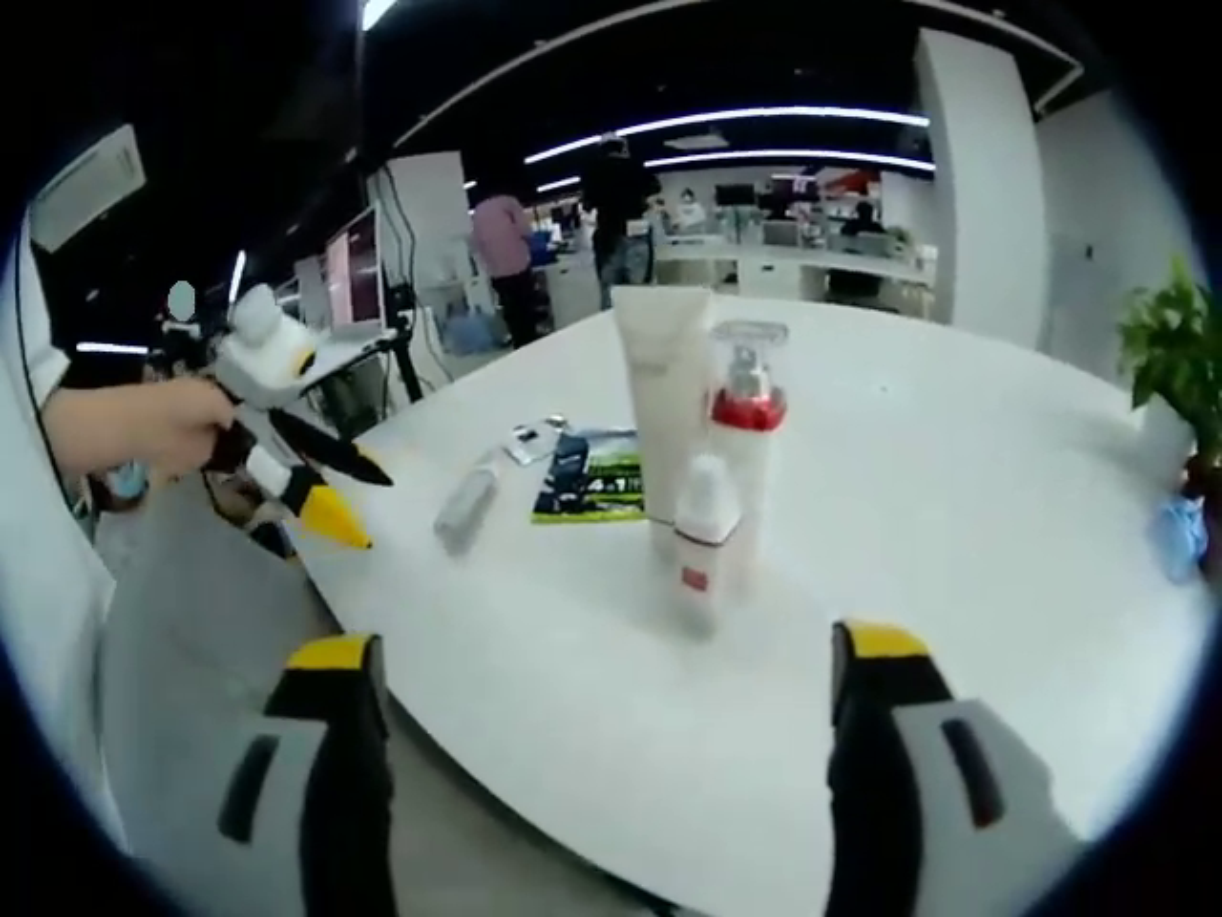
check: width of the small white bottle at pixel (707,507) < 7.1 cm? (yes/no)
yes
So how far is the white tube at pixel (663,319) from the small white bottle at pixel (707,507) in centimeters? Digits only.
10
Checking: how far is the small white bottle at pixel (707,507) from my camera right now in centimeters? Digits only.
18
